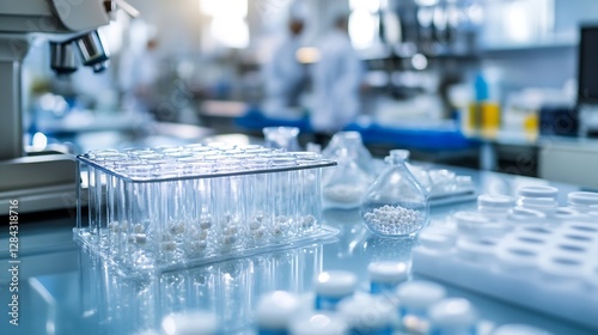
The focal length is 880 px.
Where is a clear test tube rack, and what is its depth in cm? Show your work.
Position in the image: (196, 203)
Endpoints: (77, 211), (318, 196)
Apparent size = sqrt((318 - 77)**2 + (211 - 196)**2) = 241 px
Physical size ~ 19.4 cm
Depth = focal length * physical size / apparent size = 880 * 19.4 / 241 = 70.8 cm
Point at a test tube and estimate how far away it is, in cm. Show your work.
Position in the image: (201, 209)
Endpoints: (201, 160), (201, 255)
Apparent size = 255 - 160 = 95 px
Physical size ~ 7.4 cm
Depth = focal length * physical size / apparent size = 880 * 7.4 / 95 = 68.5 cm
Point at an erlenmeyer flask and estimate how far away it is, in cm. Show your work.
Position in the image: (396, 201)
Endpoints: (394, 235), (400, 150)
Apparent size = sqrt((400 - 394)**2 + (235 - 150)**2) = 85 px
Physical size ~ 7.4 cm
Depth = focal length * physical size / apparent size = 880 * 7.4 / 85 = 76.6 cm
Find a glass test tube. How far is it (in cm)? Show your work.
Position in the image: (257, 202)
Endpoints: (256, 157), (258, 245)
Apparent size = sqrt((258 - 256)**2 + (245 - 157)**2) = 88 px
Physical size ~ 7.3 cm
Depth = focal length * physical size / apparent size = 880 * 7.3 / 88 = 73.0 cm
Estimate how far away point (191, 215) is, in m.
0.70
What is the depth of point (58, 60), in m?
0.93
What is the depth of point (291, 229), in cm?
74.4
